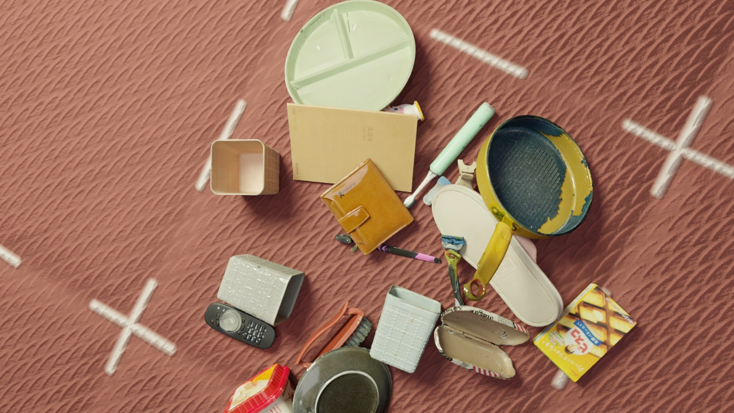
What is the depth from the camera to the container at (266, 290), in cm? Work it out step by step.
Opposite edges: (223, 276), (296, 301)
Physical size parallel to the image plane ≈ 13.2 cm
Apparent size = √((296 - 223)² + (301 - 276)²) = 77 px
Focal length ≈ 530 px
Distance = focal length × physical size / apparent size = 530 × 13.2 / 77 = 90.9 cm
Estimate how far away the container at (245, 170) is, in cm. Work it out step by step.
Opposite edges: (211, 168), (280, 168)
Physical size parallel to the image plane ≈ 11.7 cm
Apparent size = 280 - 211 = 69 px
Distance = focal length × physical size / apparent size = 530 × 11.7 / 69 = 89.9 cm
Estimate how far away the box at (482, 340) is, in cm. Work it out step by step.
Opposite edges: (433, 336), (514, 368)
Physical size parallel to the image plane ≈ 13.7 cm
Apparent size = √((514 - 433)² + (368 - 336)²) = 87 px
Distance = focal length × physical size / apparent size = 530 × 13.7 / 87 = 83.5 cm
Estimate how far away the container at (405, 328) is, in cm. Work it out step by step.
Opposite edges: (419, 293), (390, 366)
Physical size parallel to the image plane ≈ 12.9 cm
Apparent size = √((419 - 390)² + (366 - 293)²) = 79 px
Distance = focal length × physical size / apparent size = 530 × 12.9 / 79 = 86.5 cm
